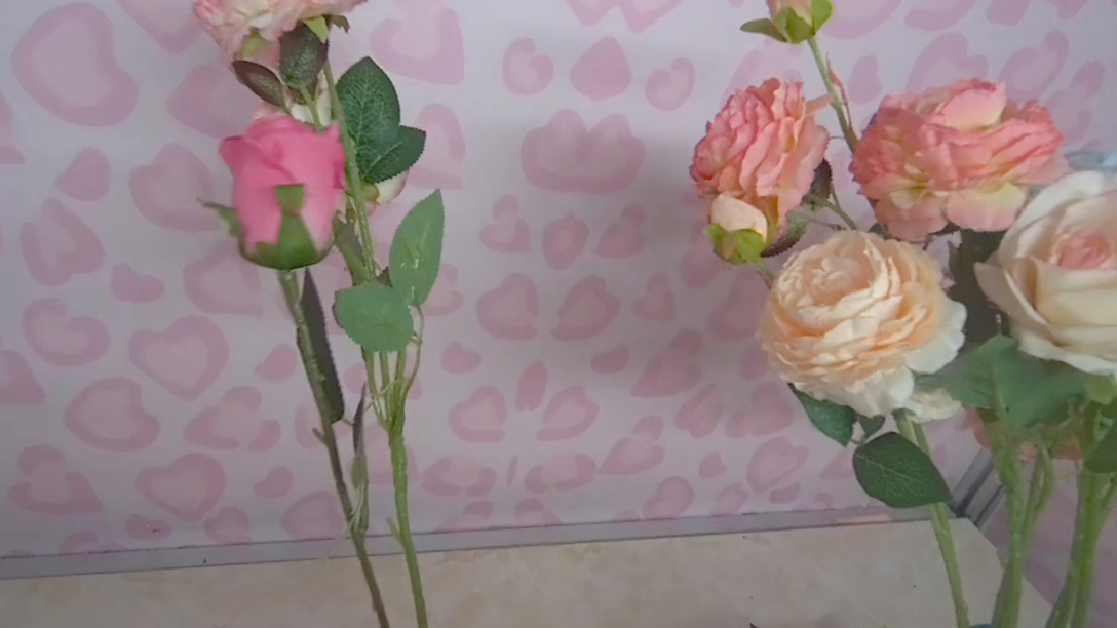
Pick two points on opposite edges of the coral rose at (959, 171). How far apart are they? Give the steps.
Physical size ≈ 5.7 cm
Edge pixels: (942, 88), (971, 227)
Apparent size = √((971 − 942)² + (227 − 88)²) = 142 px
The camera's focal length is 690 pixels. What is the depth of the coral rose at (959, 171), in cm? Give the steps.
Depth = focal length × physical size / apparent size = 690 × 5.7 / 142 = 27.7 cm
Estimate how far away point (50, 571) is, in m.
0.59
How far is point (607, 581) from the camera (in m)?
0.66
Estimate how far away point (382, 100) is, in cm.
33.2
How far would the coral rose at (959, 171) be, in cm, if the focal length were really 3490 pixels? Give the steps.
Depth = focal length × physical size / apparent size = 3490 × 5.7 / 142 = 140.1 cm
